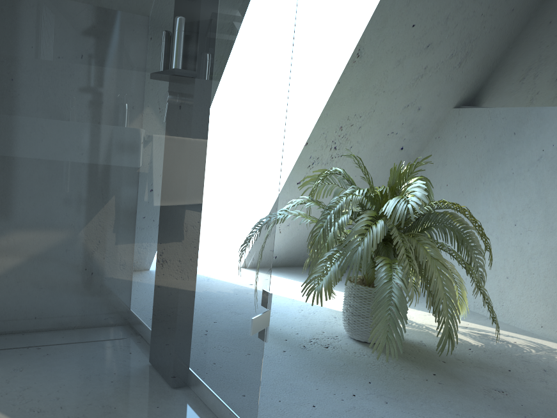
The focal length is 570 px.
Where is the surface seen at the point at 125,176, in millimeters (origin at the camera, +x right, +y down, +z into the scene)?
(-249, -53, 925)

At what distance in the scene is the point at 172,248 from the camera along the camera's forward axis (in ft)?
3.52

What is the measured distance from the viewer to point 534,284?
307 cm

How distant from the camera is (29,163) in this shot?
0.75 m

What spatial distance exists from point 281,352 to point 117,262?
1.59m

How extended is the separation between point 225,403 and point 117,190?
0.69m

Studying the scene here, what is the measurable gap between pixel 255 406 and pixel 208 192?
0.68 metres

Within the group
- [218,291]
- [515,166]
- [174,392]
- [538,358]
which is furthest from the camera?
[515,166]

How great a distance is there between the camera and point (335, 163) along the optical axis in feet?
11.8

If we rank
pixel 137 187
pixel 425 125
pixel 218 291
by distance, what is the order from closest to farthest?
pixel 137 187
pixel 218 291
pixel 425 125

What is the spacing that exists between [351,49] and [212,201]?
2.08 metres

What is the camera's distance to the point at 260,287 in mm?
1462

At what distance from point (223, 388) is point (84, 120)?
0.77 metres

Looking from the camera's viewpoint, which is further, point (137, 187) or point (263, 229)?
point (263, 229)

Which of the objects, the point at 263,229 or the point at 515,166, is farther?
the point at 515,166

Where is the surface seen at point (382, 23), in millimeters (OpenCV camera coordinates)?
(535, -958, 2941)

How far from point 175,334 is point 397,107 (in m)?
2.63

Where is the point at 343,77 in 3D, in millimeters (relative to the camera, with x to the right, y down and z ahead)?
(356, -720, 3109)

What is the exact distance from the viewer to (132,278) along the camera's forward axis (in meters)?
0.98

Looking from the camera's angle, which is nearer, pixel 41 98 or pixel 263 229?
pixel 41 98

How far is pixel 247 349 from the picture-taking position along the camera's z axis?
1438 mm

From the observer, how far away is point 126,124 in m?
0.91

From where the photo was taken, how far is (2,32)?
690mm
